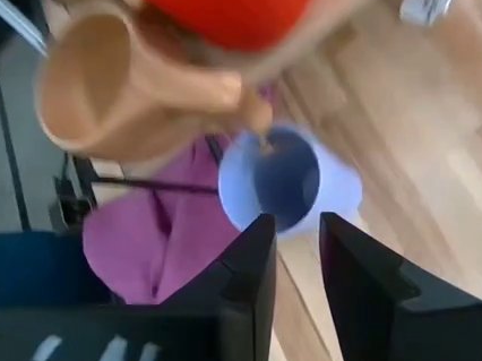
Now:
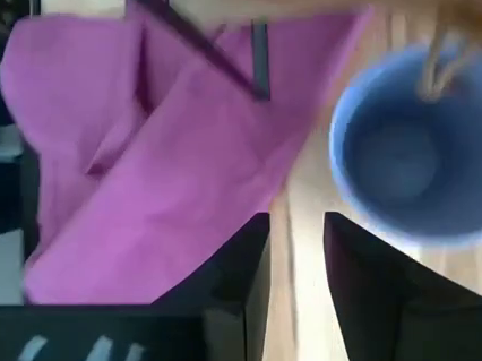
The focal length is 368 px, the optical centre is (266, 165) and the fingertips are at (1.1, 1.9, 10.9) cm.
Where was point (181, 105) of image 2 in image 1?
[185, 222]
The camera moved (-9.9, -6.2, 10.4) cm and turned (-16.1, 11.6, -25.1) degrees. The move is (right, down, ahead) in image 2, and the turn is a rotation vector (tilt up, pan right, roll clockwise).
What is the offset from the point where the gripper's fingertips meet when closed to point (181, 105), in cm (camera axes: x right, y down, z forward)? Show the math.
In image 1: (185, 222)
Lens distortion: small
Without the rotation = (185, 222) rotated by (16.1, -11.6, 25.1) degrees = (108, 61)
Shift in x = 108 - 181 = -73 px
Pixels from centre = 108 - 266 = -158 px
Depth = (focal length · move right - pixels from centre · move ahead) / shift = (368 · (-9.9) - (-158) · 10.4) / (-73) = (-3643.2 - (-1643.2)) / (-73) = -2000 / (-73) = 27.4 cm
Right of the camera = (x - centre x) · depth / focal length = (181 - 266) · 27.4 / 368 = -6.3 cm
Down from the camera = (y - centre y) · depth / focal length = (105 - 165) · 27.4 / 368 = -4.5 cm
Offset = (right, down, depth) - fingertips = (-6.3, -4.5, 27.4) - (1.1, 1.9, 10.9) = (-7.4, -6.4, 16.5) cm
Is that point where the fingertips would close? no
